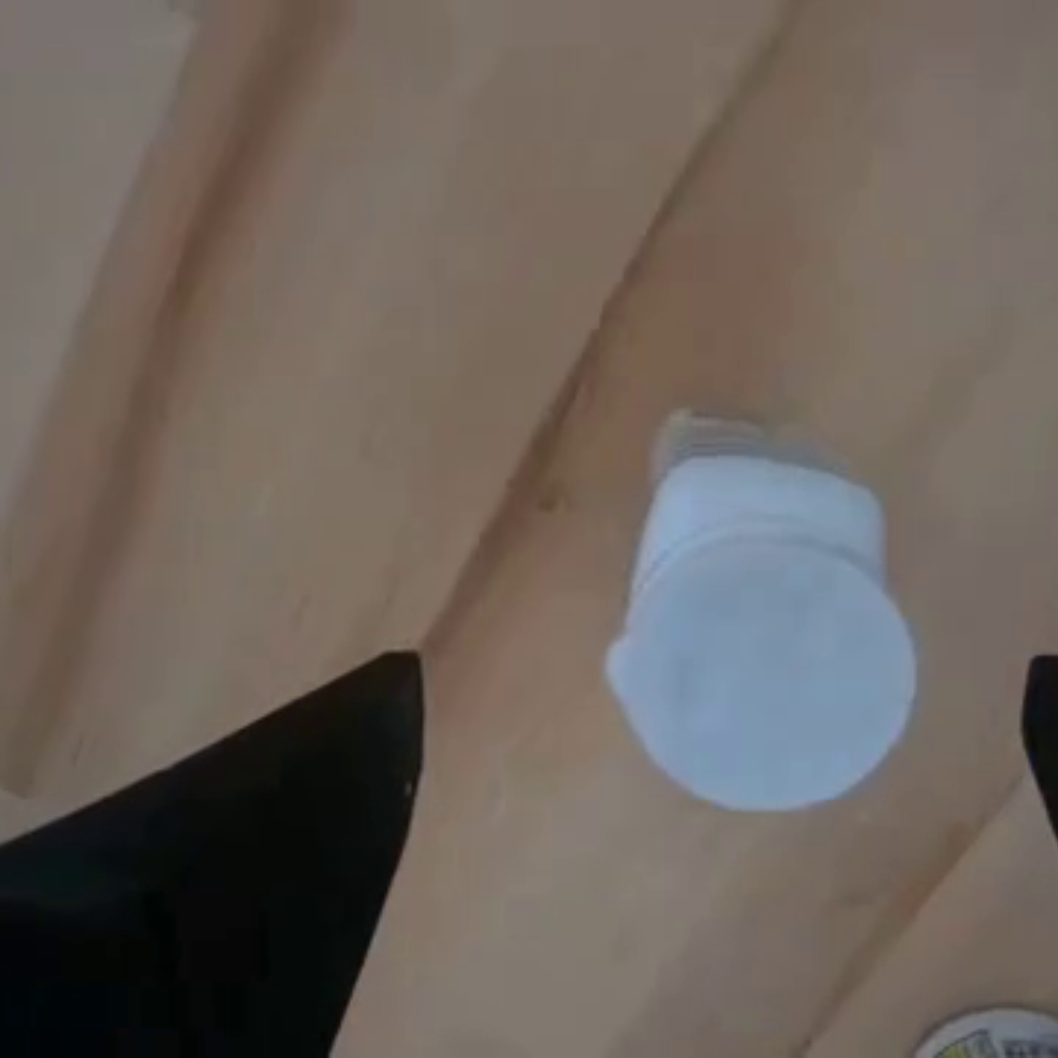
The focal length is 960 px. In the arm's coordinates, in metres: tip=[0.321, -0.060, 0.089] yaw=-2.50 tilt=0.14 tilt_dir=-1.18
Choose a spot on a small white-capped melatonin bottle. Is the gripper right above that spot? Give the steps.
Small white-capped melatonin bottle: at (759, 642)
Going straight down, the gripper lands at: (727, 657)
Error right in the picture ≈ 0.004 m
Error up in the picture ≈ 0.002 m
Picture right, in the arm's axes = (cos(yaw), sin(yaw)) = (cos(-2.50), sin(-2.50)) = (-0.801, -0.598)
Picture up, in the arm's axes = (-sin(yaw), cos(yaw)) = (0.598, -0.801)
Move = error right × picture right + error up × picture up = 0.004 × (-0.801, -0.598) + 0.002 × (0.598, -0.801) = (-0.002, -0.004) m
Goal = tip + move = (0.321, -0.060) + (-0.002, -0.004) = (0.319, -0.064) m
Distance to move = √((-0.002)² + (-0.004)²) = 0.004 m
Lined up (within 0.02 m)? 0.004 < 0.02, so yes
